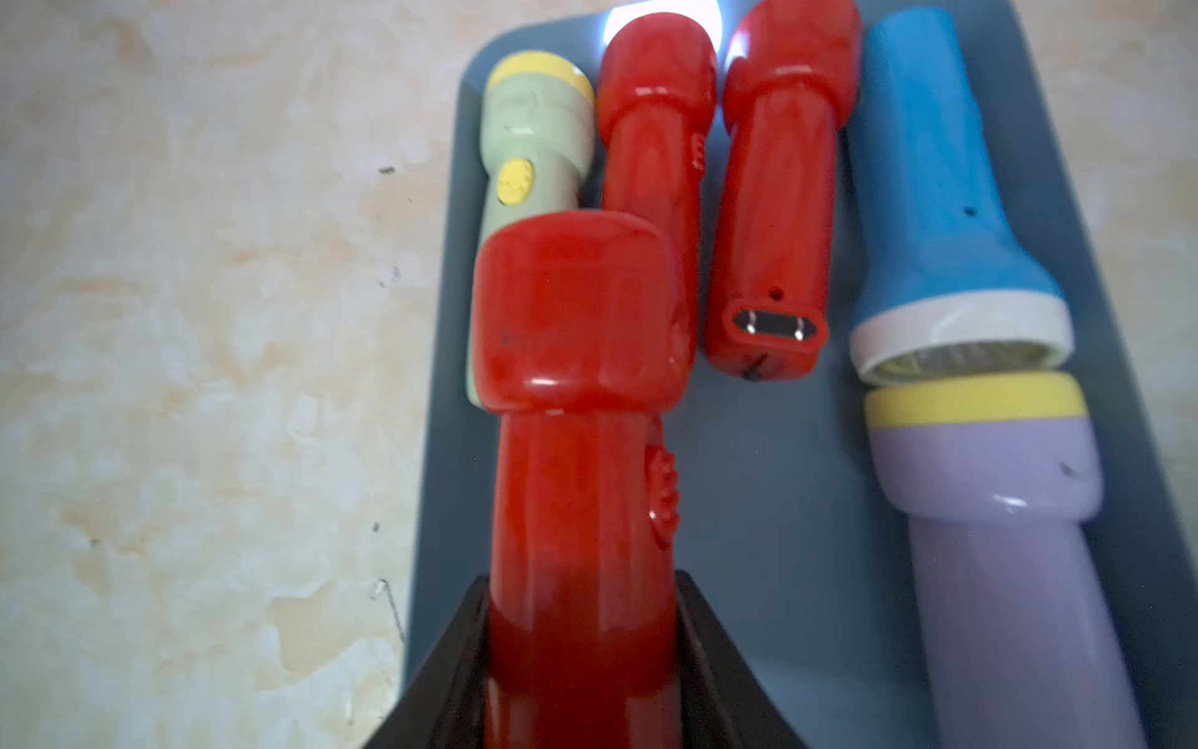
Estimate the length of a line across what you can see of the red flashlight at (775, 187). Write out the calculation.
Actual size ~ 3.5 cm
Opposite edges: (726, 182), (834, 194)
Size in the image = sqrt((834 - 726)**2 + (194 - 182)**2) = 109 px
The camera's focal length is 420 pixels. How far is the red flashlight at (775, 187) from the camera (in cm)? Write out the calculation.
Distance from the camera = focal length * actual size / size in the image = 420 * 3.5 / 109 = 13.5 cm
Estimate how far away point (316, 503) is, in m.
0.179
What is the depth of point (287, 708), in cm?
16.0
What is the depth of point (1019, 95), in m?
0.133
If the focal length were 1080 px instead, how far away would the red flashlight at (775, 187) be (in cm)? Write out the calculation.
Distance from the camera = focal length * actual size / size in the image = 1080 * 3.5 / 109 = 34.7 cm
